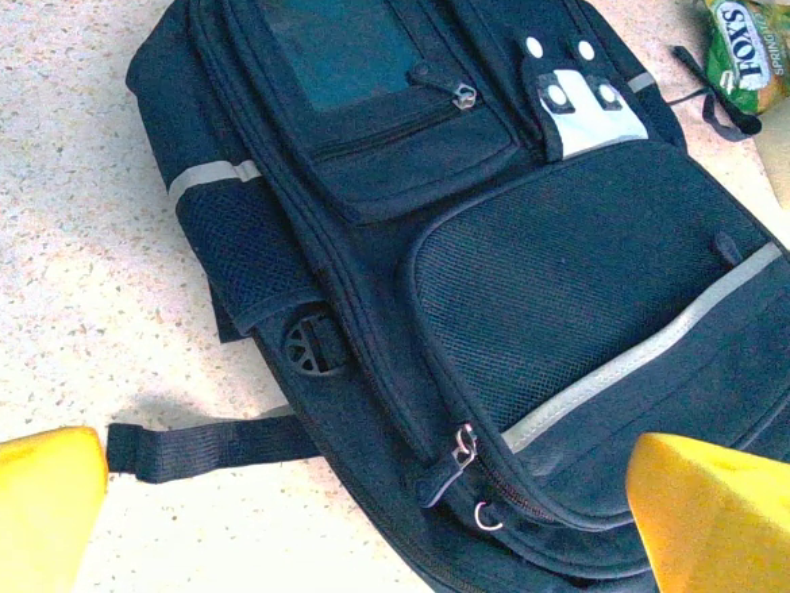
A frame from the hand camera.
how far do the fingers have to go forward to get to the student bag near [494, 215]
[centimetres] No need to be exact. 18
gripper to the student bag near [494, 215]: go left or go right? right
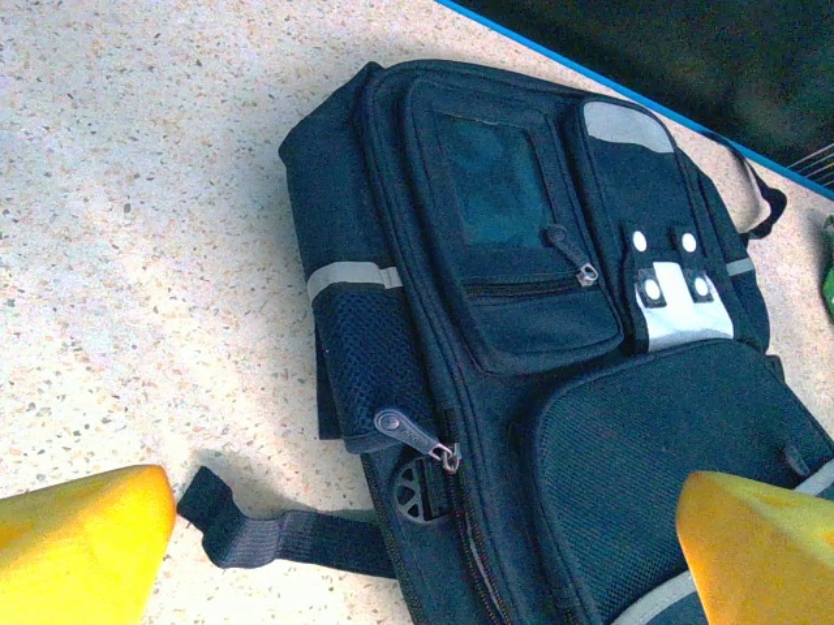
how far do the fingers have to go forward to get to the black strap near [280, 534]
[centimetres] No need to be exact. 10
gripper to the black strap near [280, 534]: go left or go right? left
